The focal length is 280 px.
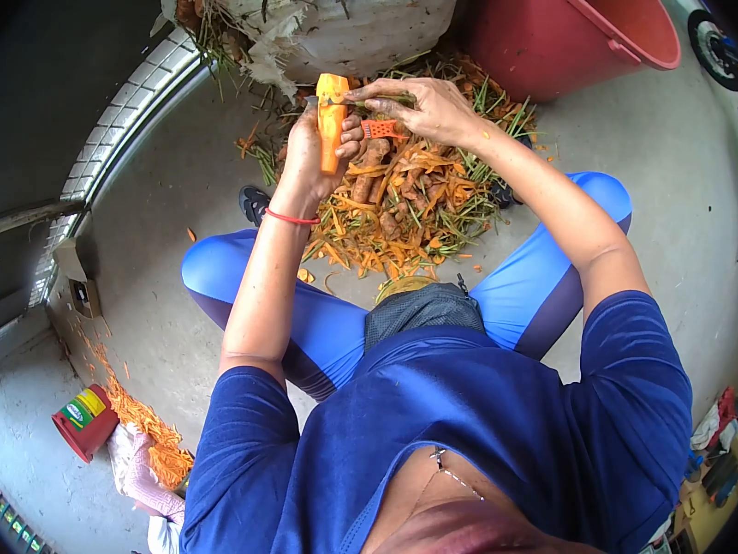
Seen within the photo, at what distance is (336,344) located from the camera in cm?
43.0

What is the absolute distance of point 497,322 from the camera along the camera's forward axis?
0.416 metres

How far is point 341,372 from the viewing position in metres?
0.424

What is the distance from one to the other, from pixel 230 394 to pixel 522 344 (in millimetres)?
405

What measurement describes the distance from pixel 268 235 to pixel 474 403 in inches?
10.20

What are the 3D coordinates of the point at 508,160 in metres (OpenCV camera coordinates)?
(0.152, -0.126, 0.263)

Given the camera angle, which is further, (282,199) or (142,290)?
(142,290)

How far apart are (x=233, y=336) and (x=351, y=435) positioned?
0.185m

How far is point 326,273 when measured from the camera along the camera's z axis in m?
0.862

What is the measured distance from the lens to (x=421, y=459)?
17.1 cm

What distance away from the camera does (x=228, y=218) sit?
83.0 cm

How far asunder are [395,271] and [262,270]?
58.2 cm

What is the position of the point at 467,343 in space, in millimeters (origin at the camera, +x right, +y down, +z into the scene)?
(131, 88, 355)

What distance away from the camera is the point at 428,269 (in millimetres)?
835

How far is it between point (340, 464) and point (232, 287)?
0.245 metres

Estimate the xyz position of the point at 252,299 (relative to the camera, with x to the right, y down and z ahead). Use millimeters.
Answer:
(-130, 25, 298)

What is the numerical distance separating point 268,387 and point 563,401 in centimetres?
26.3

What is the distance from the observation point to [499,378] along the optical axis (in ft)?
0.694

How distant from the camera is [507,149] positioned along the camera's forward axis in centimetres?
25.8
